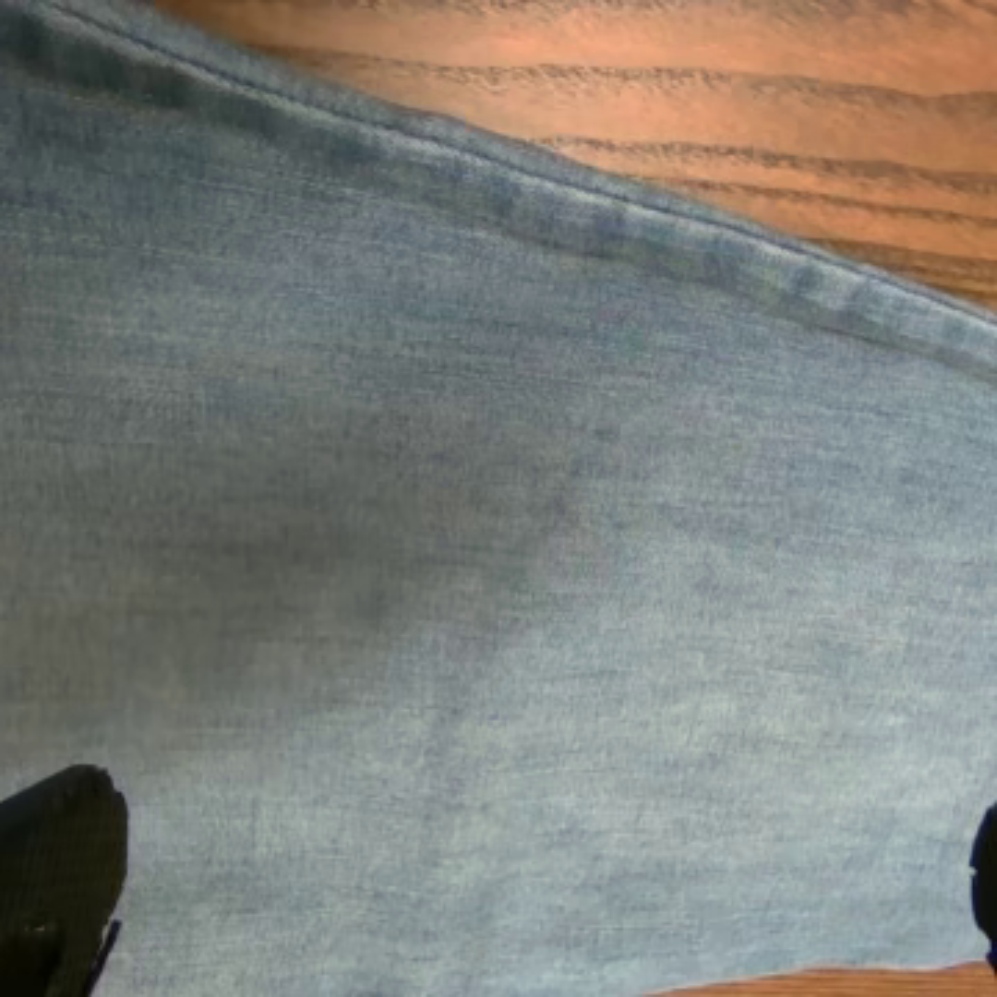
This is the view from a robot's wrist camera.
Operator: How far from the tips of my gripper is the denim (cm)? Roughly is fine. Just the number.
Robot: 12
